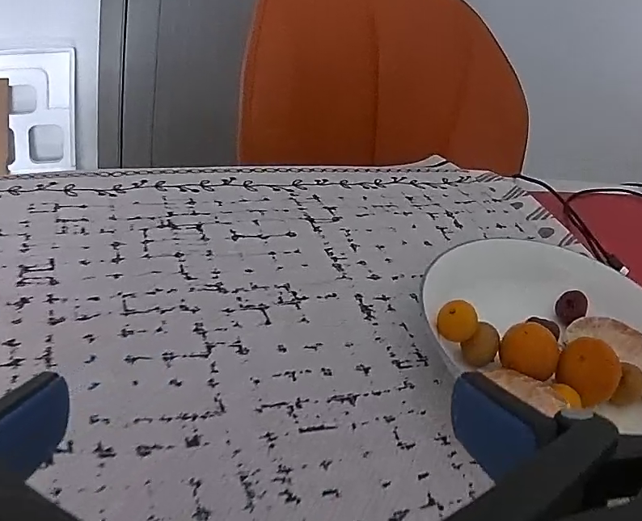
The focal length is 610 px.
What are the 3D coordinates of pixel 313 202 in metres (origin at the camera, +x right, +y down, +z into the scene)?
(-0.007, -0.050, 0.519)

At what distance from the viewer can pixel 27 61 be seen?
57.73 inches

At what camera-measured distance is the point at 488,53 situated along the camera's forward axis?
88.0 centimetres

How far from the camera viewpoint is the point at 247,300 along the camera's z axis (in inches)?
15.34

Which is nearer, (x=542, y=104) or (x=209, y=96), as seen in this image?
(x=542, y=104)

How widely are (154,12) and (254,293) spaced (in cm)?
140.7

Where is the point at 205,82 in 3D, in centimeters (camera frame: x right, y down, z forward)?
(-33.6, -52.6, 170.4)

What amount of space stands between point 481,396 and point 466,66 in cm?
85.1

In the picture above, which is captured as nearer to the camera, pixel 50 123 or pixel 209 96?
pixel 50 123

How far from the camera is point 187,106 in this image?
5.647 ft

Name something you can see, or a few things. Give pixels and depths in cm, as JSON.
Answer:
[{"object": "desk", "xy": [124, 311], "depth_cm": 35.5}, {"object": "orange chair", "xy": [383, 77], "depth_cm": 86.4}]

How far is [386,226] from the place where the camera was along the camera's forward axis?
498 mm

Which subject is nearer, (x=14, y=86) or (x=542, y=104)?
(x=542, y=104)

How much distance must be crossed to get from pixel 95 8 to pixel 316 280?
1.420 meters

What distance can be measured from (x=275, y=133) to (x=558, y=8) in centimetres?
82.0

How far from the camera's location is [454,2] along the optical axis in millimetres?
883

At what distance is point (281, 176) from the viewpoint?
55.3 centimetres

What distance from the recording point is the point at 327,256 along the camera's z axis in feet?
1.471
